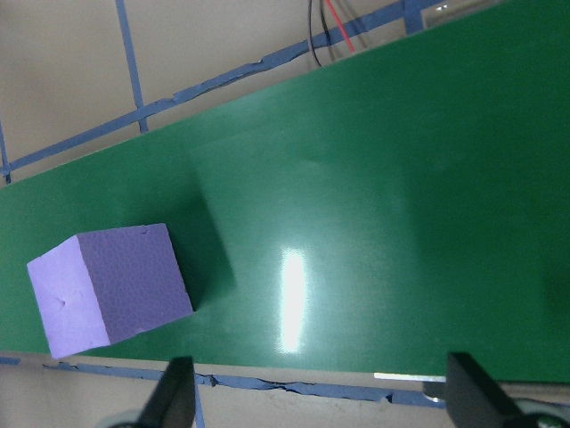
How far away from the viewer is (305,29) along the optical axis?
27.4 cm

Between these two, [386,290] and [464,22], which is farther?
[386,290]

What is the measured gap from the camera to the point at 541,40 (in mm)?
153

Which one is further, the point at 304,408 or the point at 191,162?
the point at 304,408

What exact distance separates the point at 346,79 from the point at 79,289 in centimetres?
17.6

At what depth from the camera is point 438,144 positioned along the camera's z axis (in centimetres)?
17.6

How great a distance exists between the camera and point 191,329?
259mm

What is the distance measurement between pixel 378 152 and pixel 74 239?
6.39 inches

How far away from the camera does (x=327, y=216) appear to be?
20.6cm

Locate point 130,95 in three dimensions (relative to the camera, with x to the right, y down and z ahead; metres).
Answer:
(-0.140, -0.104, 0.365)

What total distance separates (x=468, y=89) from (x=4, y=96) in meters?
0.51

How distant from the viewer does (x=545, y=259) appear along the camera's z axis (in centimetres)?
16.2

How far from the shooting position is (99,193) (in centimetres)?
29.2

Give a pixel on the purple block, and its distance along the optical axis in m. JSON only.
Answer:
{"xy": [109, 287], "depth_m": 0.221}

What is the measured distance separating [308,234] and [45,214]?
9.26 inches

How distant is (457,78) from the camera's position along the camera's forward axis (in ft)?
0.55

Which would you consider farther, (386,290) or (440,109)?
(386,290)

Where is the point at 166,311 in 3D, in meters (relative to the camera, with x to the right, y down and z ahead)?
(-0.072, 0.057, 0.241)
